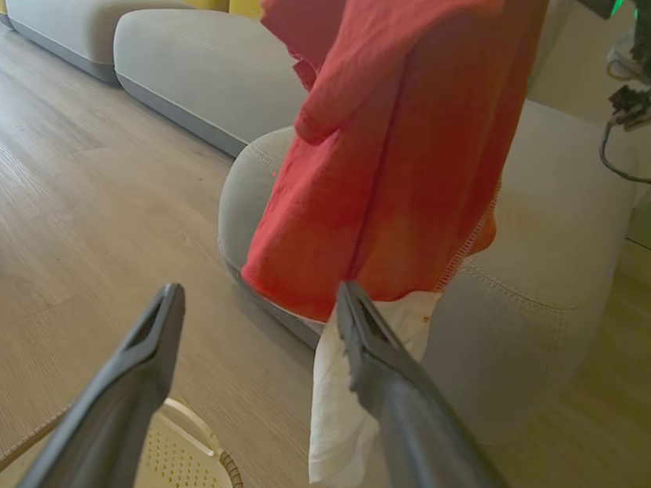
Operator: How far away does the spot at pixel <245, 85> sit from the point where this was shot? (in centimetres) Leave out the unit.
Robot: 110.0
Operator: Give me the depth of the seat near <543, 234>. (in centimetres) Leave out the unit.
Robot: 52.7
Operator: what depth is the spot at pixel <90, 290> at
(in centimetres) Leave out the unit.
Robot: 71.8
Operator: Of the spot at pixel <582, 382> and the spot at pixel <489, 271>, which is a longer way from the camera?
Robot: spot at pixel <582, 382>
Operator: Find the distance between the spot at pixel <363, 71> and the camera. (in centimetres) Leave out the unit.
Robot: 17.6
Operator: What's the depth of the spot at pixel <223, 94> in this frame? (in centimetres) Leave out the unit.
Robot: 115.8
